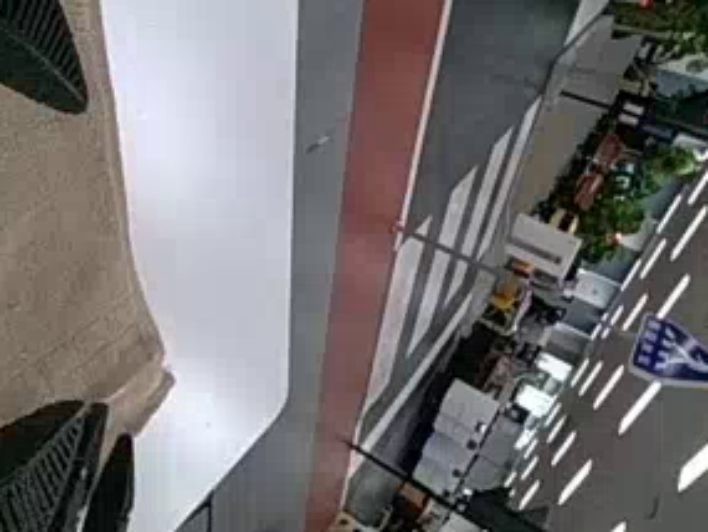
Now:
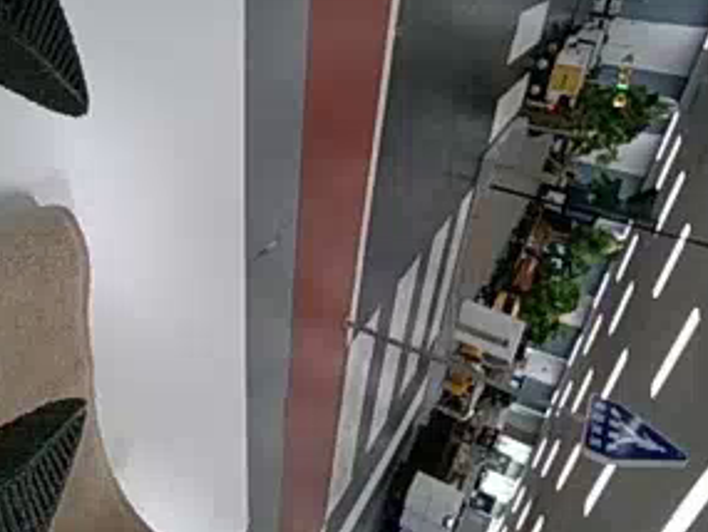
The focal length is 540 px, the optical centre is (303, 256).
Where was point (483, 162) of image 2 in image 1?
[555, 67]
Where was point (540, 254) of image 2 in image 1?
[606, 172]
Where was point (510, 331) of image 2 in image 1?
[564, 249]
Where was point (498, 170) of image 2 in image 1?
[572, 75]
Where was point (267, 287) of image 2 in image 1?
[317, 182]
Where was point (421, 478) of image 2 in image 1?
[457, 385]
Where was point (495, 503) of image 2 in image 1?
[529, 416]
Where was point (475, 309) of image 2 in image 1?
[530, 224]
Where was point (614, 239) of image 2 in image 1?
[693, 159]
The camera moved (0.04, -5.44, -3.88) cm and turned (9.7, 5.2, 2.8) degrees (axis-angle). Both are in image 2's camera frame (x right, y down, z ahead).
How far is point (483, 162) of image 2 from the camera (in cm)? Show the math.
Match in image 1: (555, 67)
Lens distortion: small
With the camera's turn undone = (555, 67) rotated by (-9.7, -5.2, -2.8) degrees = (482, 160)
Disparity in y = 160 - 162 = -2 px, too small to triangulate
Depth by eye ~ 644.9 cm
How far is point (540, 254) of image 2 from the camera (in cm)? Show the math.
Match in image 1: (606, 172)
Lens distortion: small
With the camera's turn undone = (606, 172) rotated by (-9.7, -5.2, -2.8) degrees = (539, 253)
Disparity in x = 539 - 540 = -1 px, too small to triangulate
Depth by eye ~ 1225.6 cm
